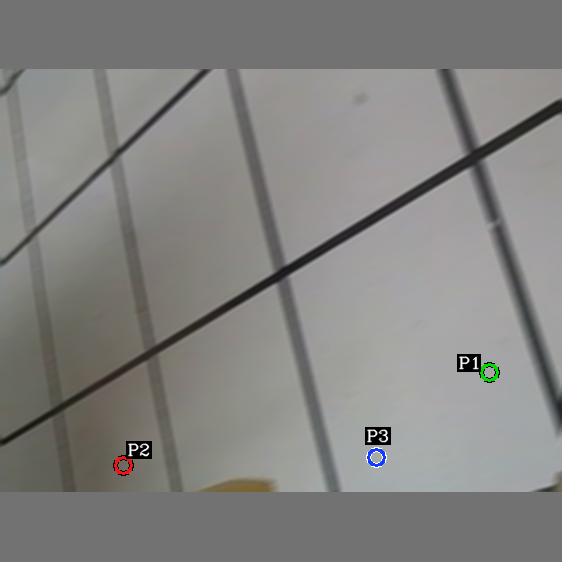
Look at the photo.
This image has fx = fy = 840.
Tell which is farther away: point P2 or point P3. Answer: point P2
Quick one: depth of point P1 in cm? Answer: 24.7
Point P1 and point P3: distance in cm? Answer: 5.7
